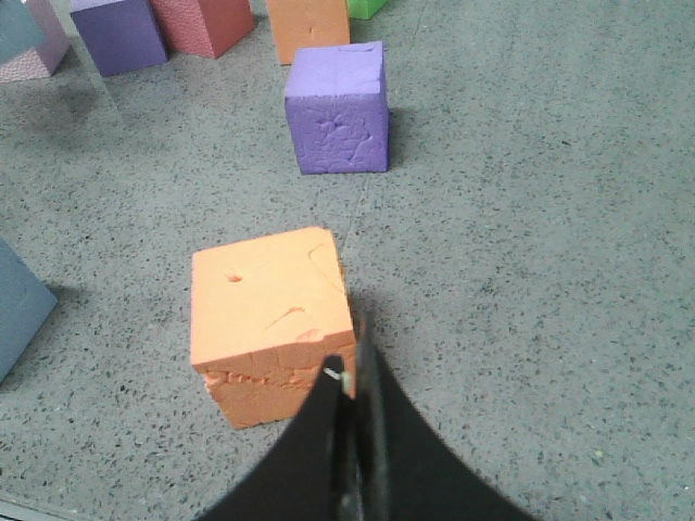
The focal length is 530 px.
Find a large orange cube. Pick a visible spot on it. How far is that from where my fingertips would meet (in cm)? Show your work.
Where the fingertips would meet: at (357, 394), depth ≈ 11.7 cm
Large orange cube: at (272, 312), depth ≈ 21.4 cm
Ahead = object depth - fingertip depth = 21.4 - 11.7 = 9.7 cm
Right of the fingertips ≈ -3.2 cm
Down from the fingertips ≈ -0.6 cm
Distance = √(ahead² + right² + down²) = √(9.7² + (-3.2)² + (-0.6)²) = 10.2 cm
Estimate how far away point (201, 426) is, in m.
0.249
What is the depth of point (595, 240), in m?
0.295
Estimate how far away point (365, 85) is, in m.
0.315
